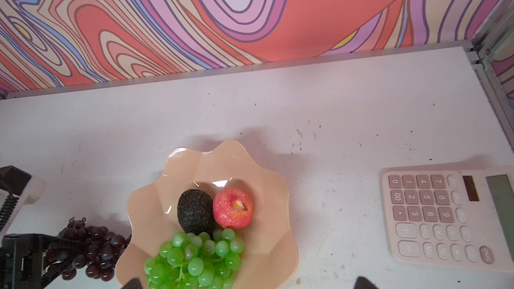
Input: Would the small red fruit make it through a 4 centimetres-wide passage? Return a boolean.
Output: False
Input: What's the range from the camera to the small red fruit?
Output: ~32.2 centimetres.
